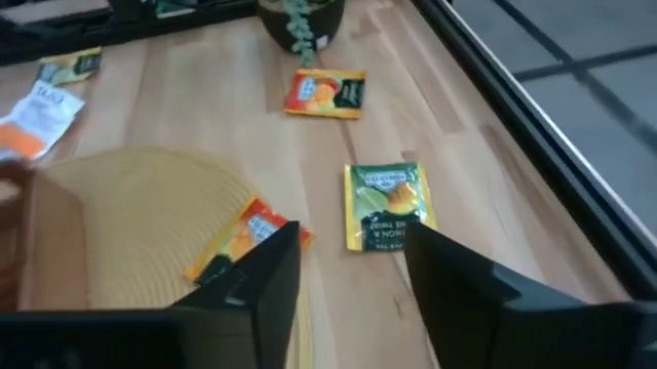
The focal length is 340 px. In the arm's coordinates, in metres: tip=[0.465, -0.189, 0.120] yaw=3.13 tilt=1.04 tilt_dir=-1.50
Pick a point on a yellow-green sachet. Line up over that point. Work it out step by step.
Yellow-green sachet: pixel (385, 205)
Where the gripper would land: (371, 338)
Gap right in the picture ≈ 0.018 m
Gap up in the picture ≈ 0.094 m
Picture right, in the arm's axes = (cos(yaw), sin(yaw)) = (cos(3.13), sin(3.13)) = (-1.000, 0.012)
Picture up, in the arm's axes = (-sin(yaw), cos(yaw)) = (-0.012, -1.000)
Move = gap right × picture right + gap up × picture up = 0.018 × (-1.000, 0.012) + 0.094 × (-0.012, -1.000) = (-0.019, -0.094) m
New position = tip + move = (0.465, -0.189) + (-0.019, -0.094) = (0.446, -0.283) m
Distance to move = √((-0.019)² + (-0.094)²) = 0.096 m
Lined up to begin with (within 0.02 m)? 0.096 ≥ 0.02, so no
